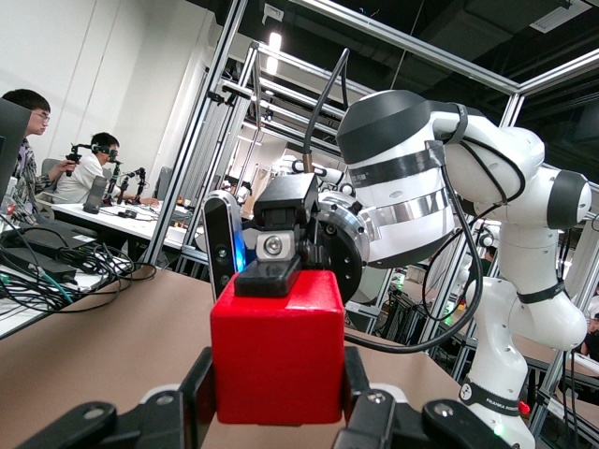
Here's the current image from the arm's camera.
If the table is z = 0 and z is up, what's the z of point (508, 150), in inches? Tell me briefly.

Its height is 22.4 in.

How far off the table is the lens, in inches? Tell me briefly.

It's 15.6 in up.

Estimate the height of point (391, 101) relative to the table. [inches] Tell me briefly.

Its height is 20.8 in.

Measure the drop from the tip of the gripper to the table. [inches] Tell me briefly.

The tips are 12.8 in up.

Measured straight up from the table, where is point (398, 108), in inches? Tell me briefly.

Its height is 20.5 in.

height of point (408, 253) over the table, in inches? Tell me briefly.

Its height is 15.4 in.

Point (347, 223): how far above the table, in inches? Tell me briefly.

Its height is 15.7 in.

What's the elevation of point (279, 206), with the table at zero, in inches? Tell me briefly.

It's 15.5 in up.

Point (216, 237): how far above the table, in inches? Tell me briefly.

It's 14.3 in up.

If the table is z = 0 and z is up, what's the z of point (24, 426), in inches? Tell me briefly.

It's 0.0 in up.

